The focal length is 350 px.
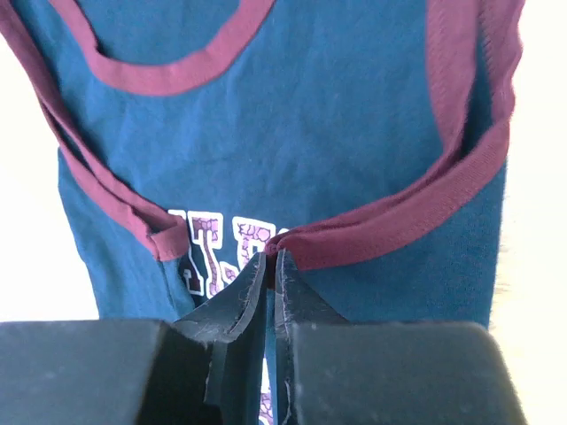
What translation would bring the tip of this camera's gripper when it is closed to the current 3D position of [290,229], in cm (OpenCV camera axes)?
(0.8, -1.2, 2.1)

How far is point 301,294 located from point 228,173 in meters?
0.102

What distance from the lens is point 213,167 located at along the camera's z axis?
0.607ft

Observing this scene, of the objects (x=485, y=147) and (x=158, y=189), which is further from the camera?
(x=158, y=189)

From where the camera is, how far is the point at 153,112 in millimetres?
201

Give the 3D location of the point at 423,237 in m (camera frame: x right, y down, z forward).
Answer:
(0.055, 0.009, 0.141)

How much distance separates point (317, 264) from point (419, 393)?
0.129 meters

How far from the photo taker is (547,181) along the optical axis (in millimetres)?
125

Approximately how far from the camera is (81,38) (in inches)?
8.44

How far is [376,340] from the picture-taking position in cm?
3.2

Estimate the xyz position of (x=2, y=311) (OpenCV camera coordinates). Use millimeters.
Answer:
(-341, 116, 418)

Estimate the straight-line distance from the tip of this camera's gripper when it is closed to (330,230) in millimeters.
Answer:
28

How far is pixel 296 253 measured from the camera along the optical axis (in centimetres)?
15.7

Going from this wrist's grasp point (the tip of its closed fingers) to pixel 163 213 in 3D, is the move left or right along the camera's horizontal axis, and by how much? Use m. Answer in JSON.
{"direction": "left", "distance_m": 0.068}

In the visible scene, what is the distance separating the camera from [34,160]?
30.2cm

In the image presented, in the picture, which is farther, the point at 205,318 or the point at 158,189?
the point at 158,189

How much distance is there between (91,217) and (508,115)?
0.257 meters

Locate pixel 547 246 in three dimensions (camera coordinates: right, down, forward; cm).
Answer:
(9.8, 1.2, 12.9)

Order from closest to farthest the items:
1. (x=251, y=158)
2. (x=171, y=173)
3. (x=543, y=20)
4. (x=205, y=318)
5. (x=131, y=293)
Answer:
(x=205, y=318)
(x=543, y=20)
(x=251, y=158)
(x=171, y=173)
(x=131, y=293)

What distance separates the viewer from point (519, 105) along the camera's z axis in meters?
0.124

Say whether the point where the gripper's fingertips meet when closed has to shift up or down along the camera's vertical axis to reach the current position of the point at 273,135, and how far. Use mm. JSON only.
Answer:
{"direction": "up", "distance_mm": 56}

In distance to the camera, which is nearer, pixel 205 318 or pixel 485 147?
pixel 205 318

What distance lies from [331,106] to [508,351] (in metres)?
0.127

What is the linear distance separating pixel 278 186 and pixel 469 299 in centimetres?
9.5

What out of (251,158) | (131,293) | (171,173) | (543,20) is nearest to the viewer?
(543,20)

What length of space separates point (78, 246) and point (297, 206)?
189 mm

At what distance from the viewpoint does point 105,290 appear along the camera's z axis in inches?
10.39
